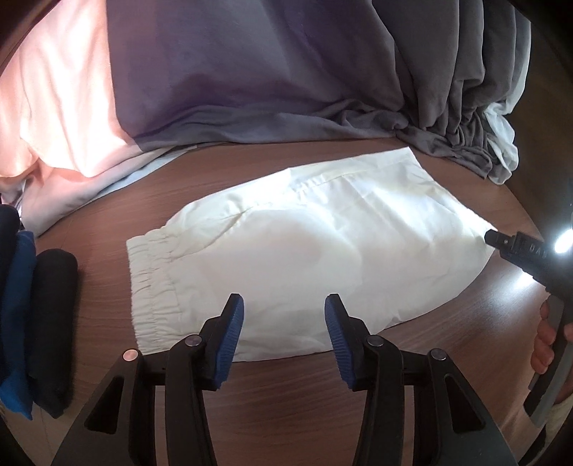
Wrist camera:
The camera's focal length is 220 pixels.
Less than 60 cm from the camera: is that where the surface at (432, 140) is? yes
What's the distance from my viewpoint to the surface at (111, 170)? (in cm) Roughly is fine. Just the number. 29
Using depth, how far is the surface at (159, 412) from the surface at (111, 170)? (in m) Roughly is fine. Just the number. 0.37
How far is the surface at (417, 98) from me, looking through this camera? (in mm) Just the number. 285
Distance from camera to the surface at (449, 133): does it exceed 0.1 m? yes
